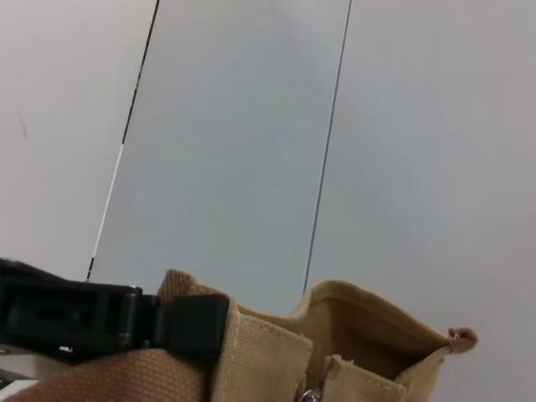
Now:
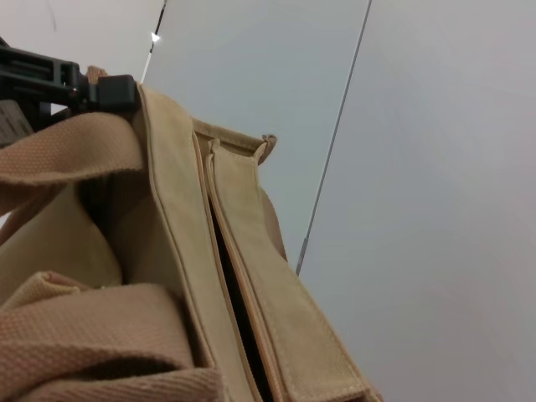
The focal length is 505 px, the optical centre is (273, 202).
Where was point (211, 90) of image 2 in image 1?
[186, 184]
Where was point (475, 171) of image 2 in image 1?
[456, 251]
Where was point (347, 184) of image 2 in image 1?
[333, 270]
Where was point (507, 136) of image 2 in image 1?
[481, 215]
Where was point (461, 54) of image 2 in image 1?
[426, 141]
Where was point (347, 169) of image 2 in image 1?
[331, 255]
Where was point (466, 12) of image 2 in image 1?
[426, 103]
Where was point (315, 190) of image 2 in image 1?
[301, 278]
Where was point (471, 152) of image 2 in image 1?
[449, 232]
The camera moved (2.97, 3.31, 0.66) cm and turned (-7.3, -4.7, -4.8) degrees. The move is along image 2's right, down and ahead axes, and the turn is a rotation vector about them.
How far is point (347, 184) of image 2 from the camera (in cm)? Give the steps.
Match in image 1: (333, 270)
Lens distortion: small
Corrected for the turn = (333, 270) rotated by (7.3, 4.7, 4.8) degrees = (371, 212)
Disparity in y = 212 - 184 = 28 px
Pixels from centre = 212 - 202 = 10 px
Depth = (focal length * move down - pixels from centre * move ahead) / disparity = (505 * 3.31 - 10 * 0.66) / 28 = (1671.55 - 6.6) / 28 = 1664.95 / 28 = 59.5 cm
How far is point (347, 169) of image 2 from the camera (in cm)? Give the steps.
Match in image 1: (331, 255)
Lens distortion: small
Corrected for the turn = (331, 255) rotated by (7.3, 4.7, 4.8) degrees = (371, 197)
Disparity in y = 197 - 169 = 28 px
Pixels from centre = 197 - 202 = -5 px
Depth = (focal length * move down - pixels from centre * move ahead) / disparity = (505 * 3.31 - (-5) * 0.66) / 28 = (1671.55 - (-3.3)) / 28 = 1674.85 / 28 = 59.8 cm
